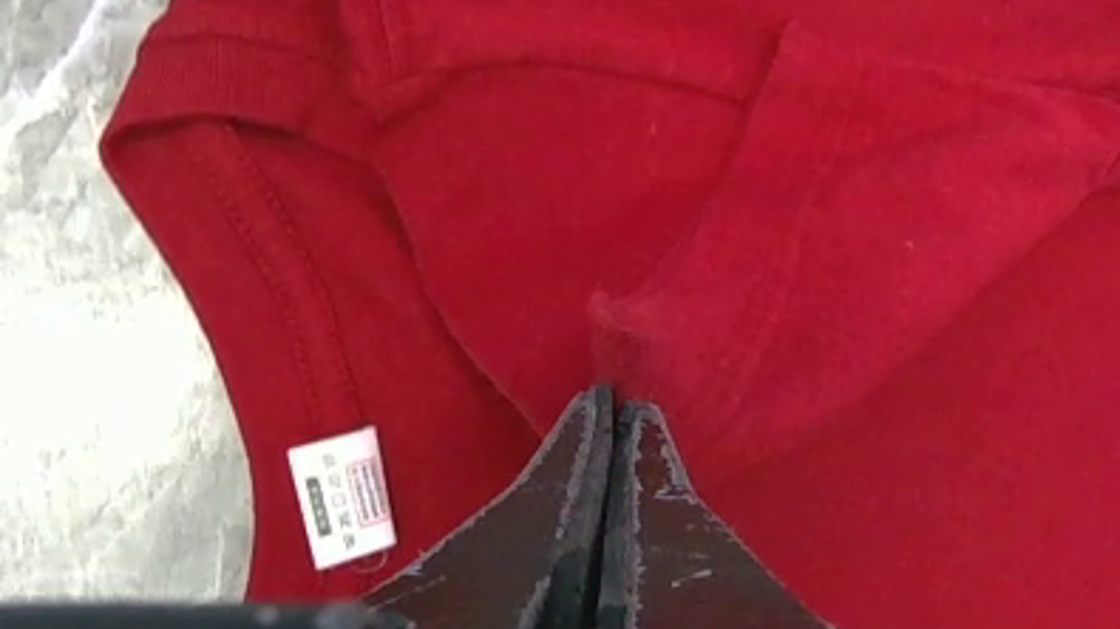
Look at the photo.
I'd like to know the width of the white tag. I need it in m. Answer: 0.017
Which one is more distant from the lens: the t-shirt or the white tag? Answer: t-shirt
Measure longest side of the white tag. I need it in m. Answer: 0.025
